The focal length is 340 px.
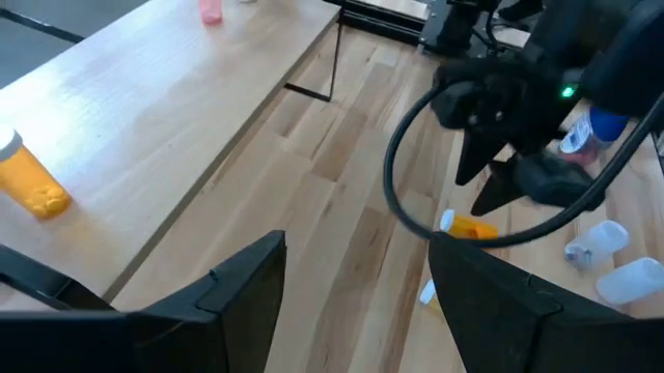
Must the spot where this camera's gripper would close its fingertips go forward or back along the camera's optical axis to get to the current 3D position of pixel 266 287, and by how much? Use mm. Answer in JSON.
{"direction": "back", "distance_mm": 28}

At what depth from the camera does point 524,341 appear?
6.3cm

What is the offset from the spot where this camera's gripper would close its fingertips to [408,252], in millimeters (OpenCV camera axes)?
(77, 55, 285)

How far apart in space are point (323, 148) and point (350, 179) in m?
0.064

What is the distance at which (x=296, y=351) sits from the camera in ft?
1.065

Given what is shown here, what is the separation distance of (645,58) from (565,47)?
4.8 centimetres

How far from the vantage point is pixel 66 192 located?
22.4cm

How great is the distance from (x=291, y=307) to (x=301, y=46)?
0.903 ft

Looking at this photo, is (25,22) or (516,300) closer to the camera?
(516,300)

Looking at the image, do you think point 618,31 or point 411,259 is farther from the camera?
point 411,259

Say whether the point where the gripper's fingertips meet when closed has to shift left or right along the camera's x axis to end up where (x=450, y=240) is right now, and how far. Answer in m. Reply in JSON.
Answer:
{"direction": "right", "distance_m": 0.024}

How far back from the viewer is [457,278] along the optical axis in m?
0.088

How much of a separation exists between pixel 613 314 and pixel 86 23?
268.5cm

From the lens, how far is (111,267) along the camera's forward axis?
0.203 m

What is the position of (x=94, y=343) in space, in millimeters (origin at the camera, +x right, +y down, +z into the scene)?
(-25, 16, 34)

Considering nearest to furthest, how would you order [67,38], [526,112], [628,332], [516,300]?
[628,332] → [516,300] → [526,112] → [67,38]

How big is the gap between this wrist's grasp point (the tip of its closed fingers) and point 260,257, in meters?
0.039

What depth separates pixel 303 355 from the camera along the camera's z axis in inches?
12.71

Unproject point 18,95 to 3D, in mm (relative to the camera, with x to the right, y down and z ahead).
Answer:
(-262, -78, 276)

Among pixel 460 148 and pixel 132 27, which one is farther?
pixel 460 148

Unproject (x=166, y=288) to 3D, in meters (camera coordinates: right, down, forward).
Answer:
(-0.173, 0.102, 0.344)

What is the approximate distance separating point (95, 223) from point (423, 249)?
1.058 ft

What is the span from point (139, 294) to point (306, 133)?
0.289 m

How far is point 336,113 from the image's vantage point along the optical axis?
52.1 cm

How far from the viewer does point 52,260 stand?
202 millimetres

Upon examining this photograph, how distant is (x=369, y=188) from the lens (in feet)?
1.455

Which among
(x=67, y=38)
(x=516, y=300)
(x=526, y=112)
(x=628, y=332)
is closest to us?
(x=628, y=332)
